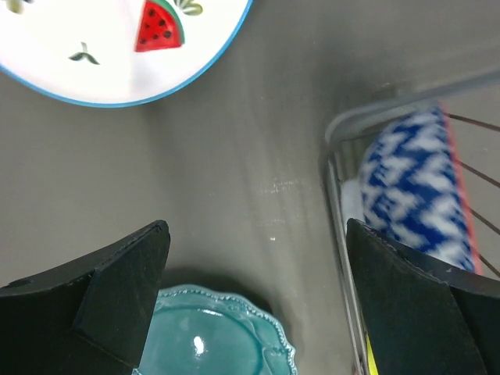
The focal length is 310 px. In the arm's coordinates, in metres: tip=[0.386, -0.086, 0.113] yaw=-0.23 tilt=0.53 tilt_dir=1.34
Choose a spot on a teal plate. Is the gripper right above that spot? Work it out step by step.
Teal plate: pixel (205, 332)
Going straight down, the gripper lands at: (257, 172)
Offset right in the image: about -0.051 m
Offset up in the image: about -0.163 m
Image right, in the arm's axes = (cos(yaw), sin(yaw)) = (cos(-0.23), sin(-0.23)) = (0.974, -0.228)
Image up, in the arm's axes = (-sin(yaw), cos(yaw)) = (0.228, 0.974)
Move = offset right * image right + offset up * image up = -0.051 * (0.974, -0.228) + (-0.163) * (0.228, 0.974) = (-0.087, -0.147) m
Goal = tip + move = (0.386, -0.086) + (-0.087, -0.147) = (0.299, -0.233) m
Length of the move = sqrt((-0.087)^2 + (-0.147)^2) = 0.171 m
Lined up (within 0.02 m)? 0.171 >= 0.02, so no
